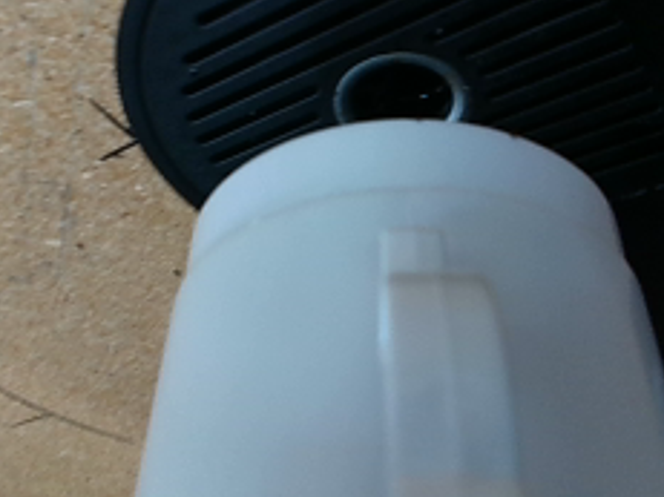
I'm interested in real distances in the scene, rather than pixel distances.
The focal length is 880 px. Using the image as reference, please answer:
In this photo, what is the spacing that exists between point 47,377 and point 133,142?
144 millimetres

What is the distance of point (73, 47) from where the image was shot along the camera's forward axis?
0.213 meters

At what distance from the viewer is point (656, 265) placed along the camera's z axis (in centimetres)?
18.8

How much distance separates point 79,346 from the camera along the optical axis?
32.6 centimetres

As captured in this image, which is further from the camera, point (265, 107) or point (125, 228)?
point (125, 228)

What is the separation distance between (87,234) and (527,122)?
5.79 inches

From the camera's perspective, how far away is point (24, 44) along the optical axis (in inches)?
8.41

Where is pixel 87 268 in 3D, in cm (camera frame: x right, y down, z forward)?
(-7.9, 0.6, 28.7)

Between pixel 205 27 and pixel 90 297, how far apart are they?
0.508 feet

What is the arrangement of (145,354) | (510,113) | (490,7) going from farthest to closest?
(145,354), (510,113), (490,7)

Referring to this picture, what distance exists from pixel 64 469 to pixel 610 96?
0.327 meters

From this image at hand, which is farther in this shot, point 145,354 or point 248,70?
point 145,354

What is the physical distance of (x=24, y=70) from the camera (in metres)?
0.220

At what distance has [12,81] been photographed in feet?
0.733

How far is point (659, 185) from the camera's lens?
0.197 metres

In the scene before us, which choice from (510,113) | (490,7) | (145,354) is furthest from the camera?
(145,354)

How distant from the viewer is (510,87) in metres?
0.178

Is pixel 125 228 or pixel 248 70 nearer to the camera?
pixel 248 70

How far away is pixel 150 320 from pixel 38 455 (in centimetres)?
13.4

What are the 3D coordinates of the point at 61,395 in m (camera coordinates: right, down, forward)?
(-0.108, 0.058, 0.357)

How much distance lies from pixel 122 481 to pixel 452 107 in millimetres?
304

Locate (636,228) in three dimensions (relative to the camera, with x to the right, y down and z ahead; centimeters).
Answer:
(6.8, -0.5, 19.6)

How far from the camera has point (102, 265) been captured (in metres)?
0.285
